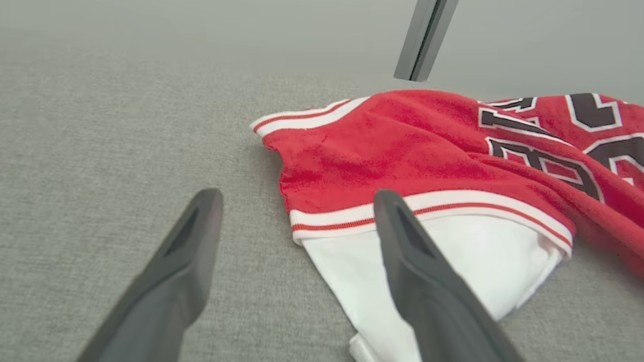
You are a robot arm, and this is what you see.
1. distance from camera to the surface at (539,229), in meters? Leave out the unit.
0.209
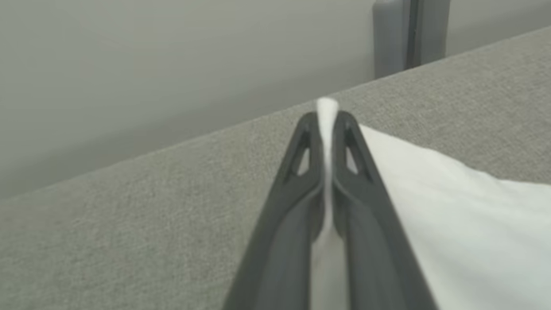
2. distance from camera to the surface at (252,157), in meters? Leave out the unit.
0.191
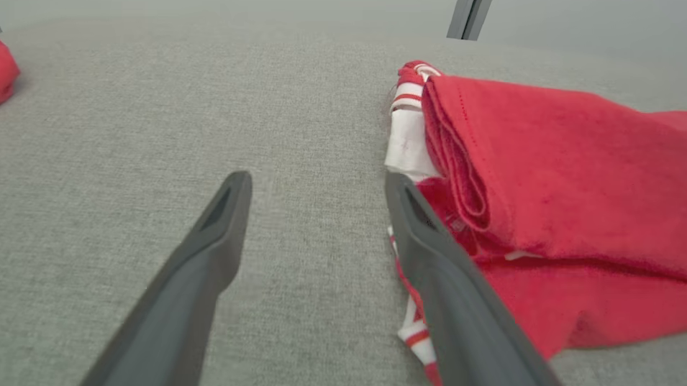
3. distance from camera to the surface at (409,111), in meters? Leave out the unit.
0.203
